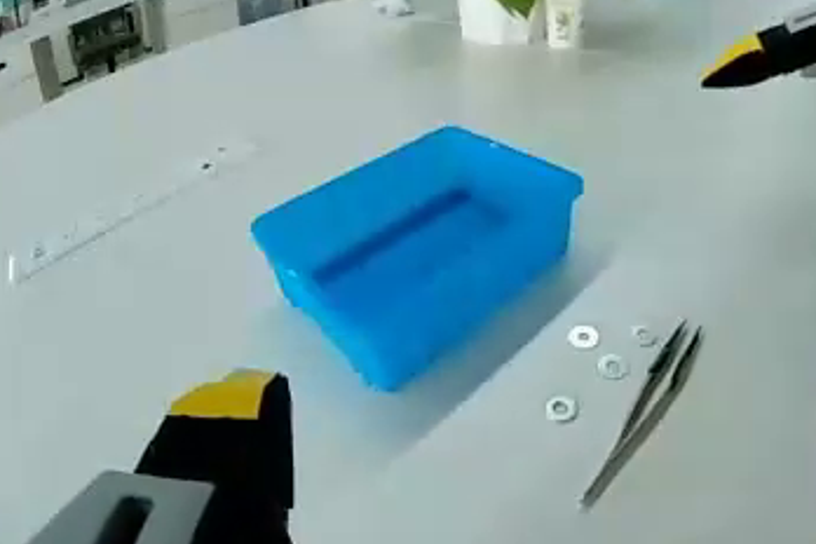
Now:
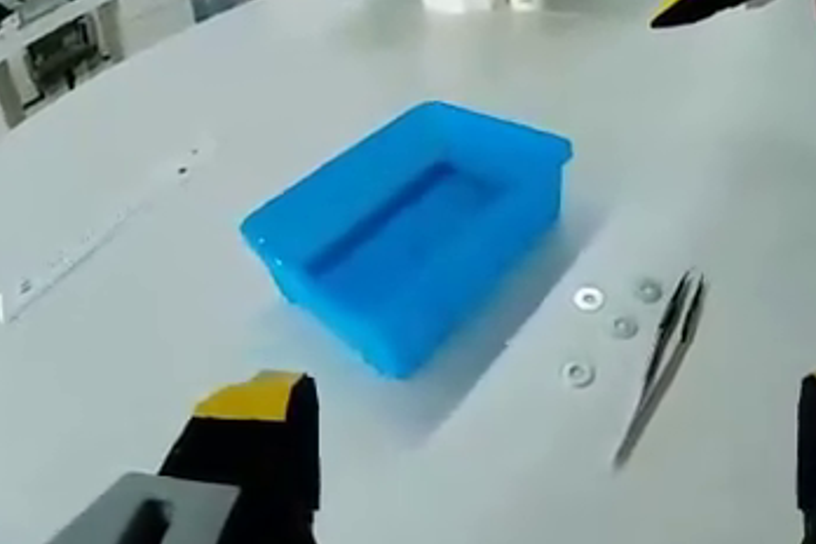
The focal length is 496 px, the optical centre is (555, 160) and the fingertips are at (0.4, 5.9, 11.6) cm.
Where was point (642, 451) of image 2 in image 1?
[616, 490]
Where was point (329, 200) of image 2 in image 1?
[342, 211]
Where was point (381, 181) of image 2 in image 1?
[395, 199]
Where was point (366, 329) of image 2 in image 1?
[361, 340]
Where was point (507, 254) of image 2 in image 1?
[510, 283]
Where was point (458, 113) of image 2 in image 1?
[475, 140]
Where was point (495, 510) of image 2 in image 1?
[464, 529]
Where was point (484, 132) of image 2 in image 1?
[499, 161]
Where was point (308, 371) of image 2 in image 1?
[282, 371]
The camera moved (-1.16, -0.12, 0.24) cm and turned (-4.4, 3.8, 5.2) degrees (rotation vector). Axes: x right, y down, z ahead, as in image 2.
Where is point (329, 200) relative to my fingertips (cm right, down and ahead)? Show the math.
In image 1: (342, 211)
Lens distortion: too large to triangulate
Estimated depth: about 28.2 cm
Right of the camera: about -13.9 cm
Down from the camera: about 2.4 cm
From the fingertips = (right, down, depth) - fingertips = (-13.9, 2.4, 28.2) - (0.4, 5.9, 11.6) = (-14.3, -3.5, 16.6) cm
Would closing now pinch that exact spot? no
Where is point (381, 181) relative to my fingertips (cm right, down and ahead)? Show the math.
In image 1: (395, 199)
Lens distortion: too large to triangulate
Estimated depth: about 31.6 cm
Right of the camera: about -11.6 cm
Down from the camera: about 1.4 cm
From the fingertips = (right, down, depth) - fingertips = (-11.6, 1.4, 31.6) - (0.4, 5.9, 11.6) = (-12.0, -4.5, 20.0) cm
Would closing now pinch that exact spot? no
